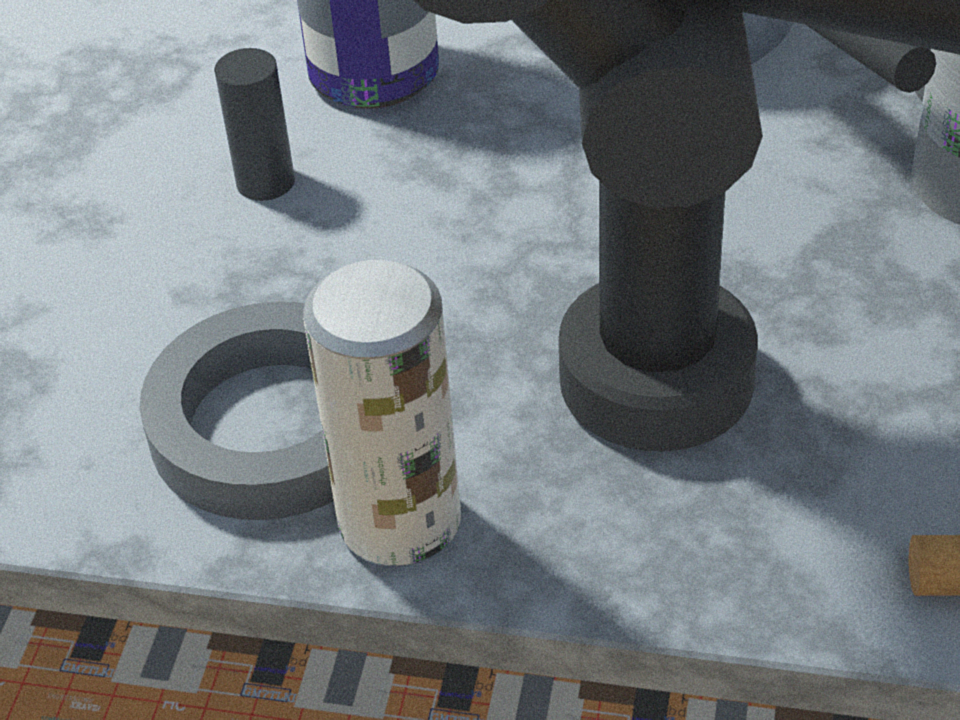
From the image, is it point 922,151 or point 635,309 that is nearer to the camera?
point 635,309

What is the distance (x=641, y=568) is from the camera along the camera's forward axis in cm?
74.6

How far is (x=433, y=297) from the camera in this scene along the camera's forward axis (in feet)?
2.212

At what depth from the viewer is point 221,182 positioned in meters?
0.937

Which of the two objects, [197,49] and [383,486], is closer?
[383,486]

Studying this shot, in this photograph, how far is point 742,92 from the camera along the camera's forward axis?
654 mm

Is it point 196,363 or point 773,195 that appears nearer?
point 196,363

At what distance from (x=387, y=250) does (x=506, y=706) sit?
26.00 inches

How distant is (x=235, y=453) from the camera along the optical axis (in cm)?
77.0

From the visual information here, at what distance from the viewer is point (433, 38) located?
967 mm

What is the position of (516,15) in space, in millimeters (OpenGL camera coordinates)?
(13, 122, -631)

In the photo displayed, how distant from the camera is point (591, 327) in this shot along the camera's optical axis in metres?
0.798

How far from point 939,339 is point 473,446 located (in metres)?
0.226

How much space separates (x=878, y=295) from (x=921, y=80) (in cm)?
11.2

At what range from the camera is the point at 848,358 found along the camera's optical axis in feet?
2.707

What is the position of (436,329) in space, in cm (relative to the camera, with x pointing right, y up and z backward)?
(-1.6, 1.2, -67.0)

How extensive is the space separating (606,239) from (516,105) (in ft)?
0.817
